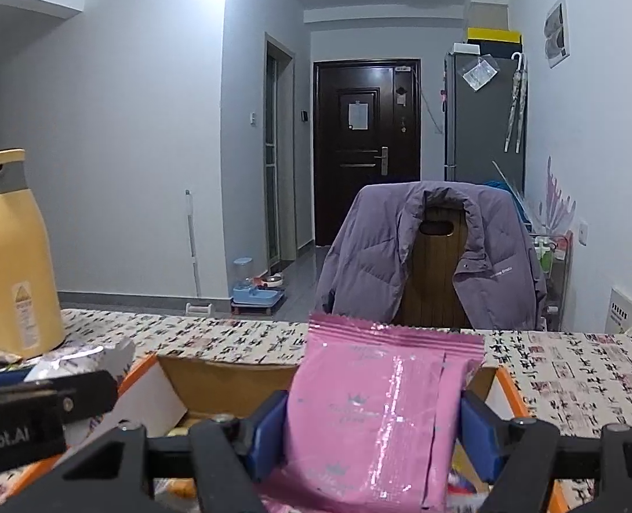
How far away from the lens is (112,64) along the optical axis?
2.735 meters

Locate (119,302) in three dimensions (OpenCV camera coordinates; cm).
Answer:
(-150.9, 31.8, 303.8)

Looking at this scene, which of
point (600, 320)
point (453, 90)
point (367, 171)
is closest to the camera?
point (600, 320)

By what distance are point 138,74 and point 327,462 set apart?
10.529 feet

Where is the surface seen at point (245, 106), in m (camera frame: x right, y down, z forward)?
(-0.545, -1.122, 3.071)

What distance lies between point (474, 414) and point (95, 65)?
11.600ft

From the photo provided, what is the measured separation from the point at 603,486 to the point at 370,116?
4.813m

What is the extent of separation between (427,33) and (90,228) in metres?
3.815

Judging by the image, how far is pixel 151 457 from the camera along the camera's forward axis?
0.084 meters

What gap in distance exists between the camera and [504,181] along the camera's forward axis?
269.9 cm

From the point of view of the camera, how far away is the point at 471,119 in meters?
2.754

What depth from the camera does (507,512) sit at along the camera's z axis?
0.053m

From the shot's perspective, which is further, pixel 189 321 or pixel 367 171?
pixel 367 171

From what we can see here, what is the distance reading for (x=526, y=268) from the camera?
1.061m

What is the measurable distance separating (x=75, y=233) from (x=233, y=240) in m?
1.359

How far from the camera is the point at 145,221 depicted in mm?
2914

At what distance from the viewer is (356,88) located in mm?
4537

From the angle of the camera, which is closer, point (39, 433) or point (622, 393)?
point (39, 433)

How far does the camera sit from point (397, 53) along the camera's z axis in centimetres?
431.5

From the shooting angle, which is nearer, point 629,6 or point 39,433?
point 39,433

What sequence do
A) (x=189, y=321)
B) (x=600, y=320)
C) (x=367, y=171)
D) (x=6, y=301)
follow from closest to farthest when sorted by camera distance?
(x=6, y=301), (x=189, y=321), (x=600, y=320), (x=367, y=171)

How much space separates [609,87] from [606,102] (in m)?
0.068

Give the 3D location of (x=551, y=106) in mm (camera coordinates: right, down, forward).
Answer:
(1275, -878, 2054)
